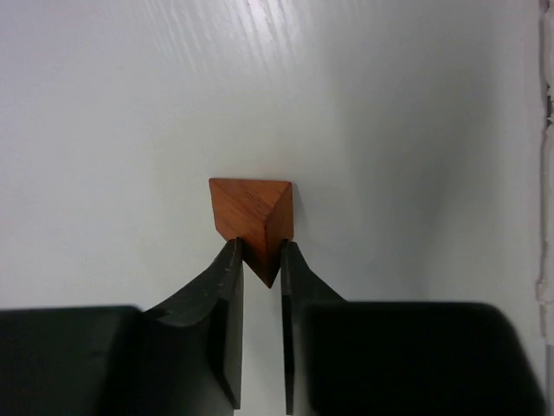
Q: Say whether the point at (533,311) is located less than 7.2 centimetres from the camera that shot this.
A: no
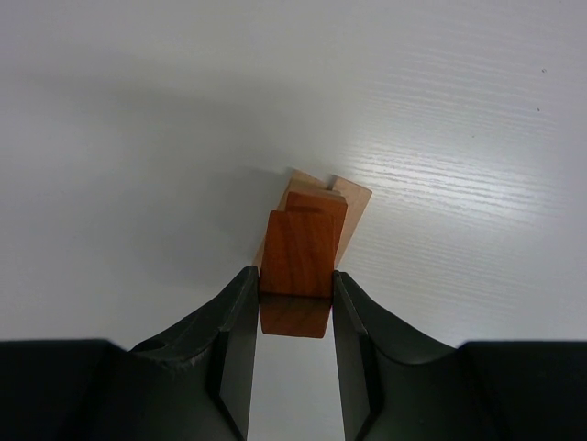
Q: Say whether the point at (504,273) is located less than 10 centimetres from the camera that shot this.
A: no
